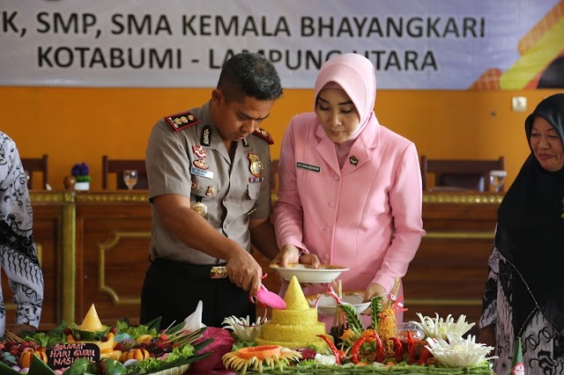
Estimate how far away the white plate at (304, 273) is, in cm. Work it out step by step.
Opposite edges: (269, 265), (347, 271)
True size ≈ 20.7 cm
Size in pixels = √((347 - 269)² + (271 - 265)²) = 78 px
Focal length ≈ 1340 px
Distance = focal length · true size / size in pixels = 1340 · 20.7 / 78 = 355.6 cm
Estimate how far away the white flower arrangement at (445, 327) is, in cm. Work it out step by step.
Opposite edges: (415, 322), (473, 326)
True size ≈ 14.4 cm
Size in pixels = √((473 - 415)² + (326 - 322)²) = 58 px
Distance = focal length · true size / size in pixels = 1340 · 14.4 / 58 = 332.7 cm
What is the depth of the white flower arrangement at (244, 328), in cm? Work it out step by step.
Opposite edges: (222, 324), (261, 327)
True size ≈ 10.0 cm
Size in pixels = √((261 - 222)² + (327 - 324)²) = 39 px
Distance = focal length · true size / size in pixels = 1340 · 10.0 / 39 = 343.6 cm
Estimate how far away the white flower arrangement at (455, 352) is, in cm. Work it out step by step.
Opposite edges: (424, 346), (493, 348)
True size ≈ 16.2 cm
Size in pixels = √((493 - 424)² + (348 - 346)²) = 69 px
Distance = focal length · true size / size in pixels = 1340 · 16.2 / 69 = 314.6 cm
